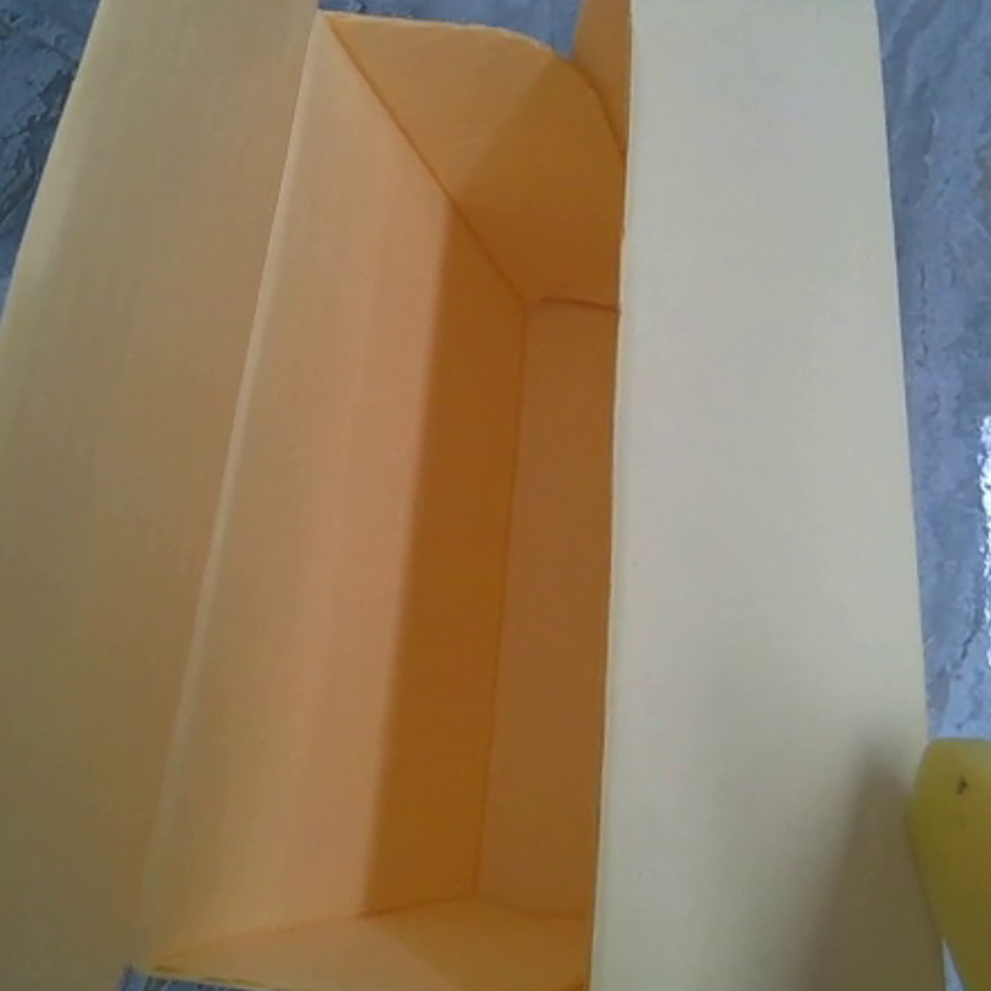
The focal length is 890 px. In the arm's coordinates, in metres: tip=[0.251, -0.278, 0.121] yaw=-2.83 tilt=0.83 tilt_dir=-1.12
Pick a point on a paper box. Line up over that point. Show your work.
Paper box: at (347, 457)
Going straight down, the gripper lands at: (547, 796)
Gap right in the image ≈ -0.026 m
Gap up in the image ≈ 0.051 m
Image right, in the arm's axes = (cos(yaw), sin(yaw)) = (cos(-2.83), sin(-2.83)) = (-0.952, -0.307)
Image up, in the arm's axes = (-sin(yaw), cos(yaw)) = (0.307, -0.952)
Move = gap right · image right + gap up · image up = -0.026 · (-0.952, -0.307) + 0.051 · (0.307, -0.952) = (0.040, -0.041) m
Goal = tip + move = (0.251, -0.278) + (0.040, -0.041) = (0.291, -0.319) m
Length of the move = √(0.040² + (-0.041)²) = 0.057 m
Already lined up (within 0.02 m)? 0.057 ≥ 0.02, so no
